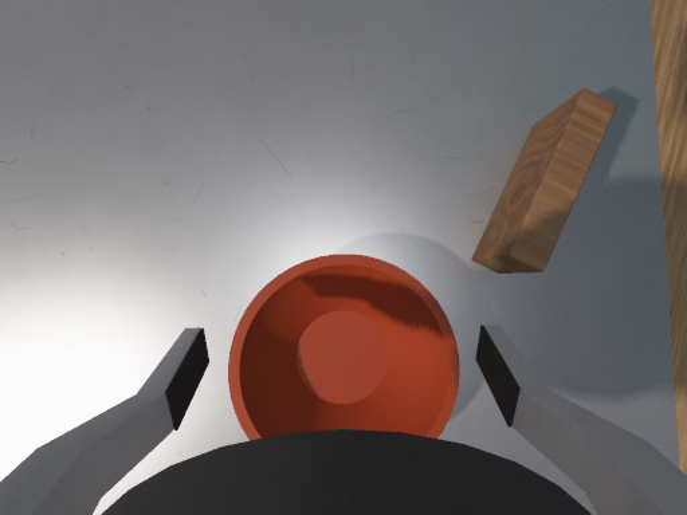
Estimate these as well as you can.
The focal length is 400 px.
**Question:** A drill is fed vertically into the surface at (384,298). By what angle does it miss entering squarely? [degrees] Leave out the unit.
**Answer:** 51

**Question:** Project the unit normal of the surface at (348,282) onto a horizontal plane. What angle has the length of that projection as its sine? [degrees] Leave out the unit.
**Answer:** 52

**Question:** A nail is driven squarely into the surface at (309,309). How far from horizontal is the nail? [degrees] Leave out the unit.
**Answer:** 42

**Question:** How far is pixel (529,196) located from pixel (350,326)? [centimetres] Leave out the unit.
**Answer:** 10

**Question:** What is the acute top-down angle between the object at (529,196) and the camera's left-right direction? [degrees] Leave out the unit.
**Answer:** 64

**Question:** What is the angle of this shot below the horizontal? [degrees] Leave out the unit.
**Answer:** 86

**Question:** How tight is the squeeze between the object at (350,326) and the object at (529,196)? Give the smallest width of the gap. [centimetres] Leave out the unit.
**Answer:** 3

